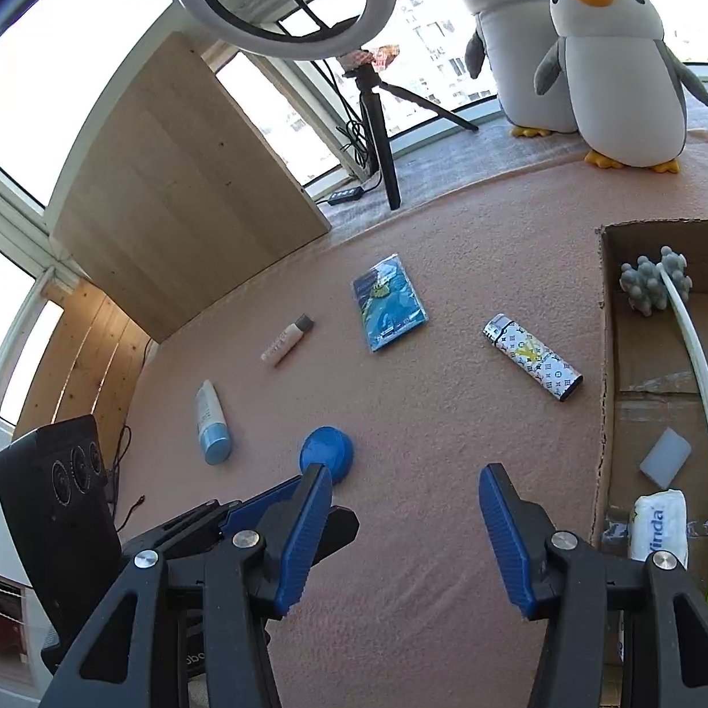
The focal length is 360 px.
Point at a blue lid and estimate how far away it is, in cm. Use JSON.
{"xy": [327, 446], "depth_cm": 27.9}
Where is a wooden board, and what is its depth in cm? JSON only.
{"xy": [180, 203], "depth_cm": 42.6}
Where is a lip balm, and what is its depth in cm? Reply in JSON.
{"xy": [292, 335], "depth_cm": 37.3}
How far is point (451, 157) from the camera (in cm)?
41.7
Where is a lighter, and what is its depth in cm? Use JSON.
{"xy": [556, 376], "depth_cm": 21.2}
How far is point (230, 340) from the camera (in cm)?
48.6
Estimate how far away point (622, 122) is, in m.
0.21
